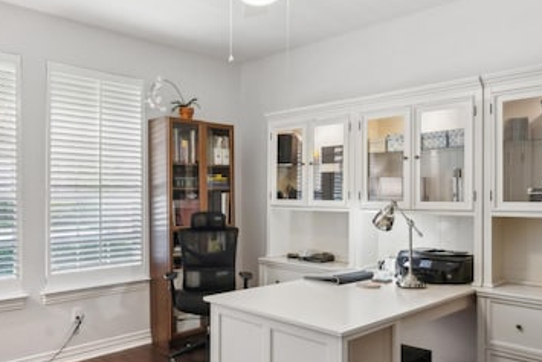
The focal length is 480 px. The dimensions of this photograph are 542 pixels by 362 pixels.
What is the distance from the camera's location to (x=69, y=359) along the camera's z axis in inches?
147

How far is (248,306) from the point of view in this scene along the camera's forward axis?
98.4 inches

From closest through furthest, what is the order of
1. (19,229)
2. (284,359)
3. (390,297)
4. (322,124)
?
(284,359)
(390,297)
(19,229)
(322,124)

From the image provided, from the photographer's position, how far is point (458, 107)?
334 cm

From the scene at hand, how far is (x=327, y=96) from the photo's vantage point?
4.56 meters

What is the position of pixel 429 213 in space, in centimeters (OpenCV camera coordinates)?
(108, 22, 348)

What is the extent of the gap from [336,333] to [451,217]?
1.94 metres

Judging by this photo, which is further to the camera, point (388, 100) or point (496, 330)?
point (388, 100)

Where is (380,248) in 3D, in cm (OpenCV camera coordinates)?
(87, 55, 403)

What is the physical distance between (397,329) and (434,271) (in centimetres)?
94

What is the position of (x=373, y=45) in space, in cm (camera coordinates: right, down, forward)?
(85, -115, 423)

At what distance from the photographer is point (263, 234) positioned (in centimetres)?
510

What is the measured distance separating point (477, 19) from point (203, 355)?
3.33 meters

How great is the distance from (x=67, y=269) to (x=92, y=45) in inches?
75.1

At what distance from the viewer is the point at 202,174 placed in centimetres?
451

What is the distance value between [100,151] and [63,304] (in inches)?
51.1

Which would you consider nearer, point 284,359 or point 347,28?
point 284,359

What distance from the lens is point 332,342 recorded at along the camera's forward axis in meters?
2.17

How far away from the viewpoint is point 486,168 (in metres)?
3.22

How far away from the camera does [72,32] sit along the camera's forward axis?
12.7 feet

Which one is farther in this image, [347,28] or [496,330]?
[347,28]

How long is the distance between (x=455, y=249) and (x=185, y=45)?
2.95 metres

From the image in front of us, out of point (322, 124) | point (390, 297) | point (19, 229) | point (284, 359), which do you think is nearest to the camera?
point (284, 359)
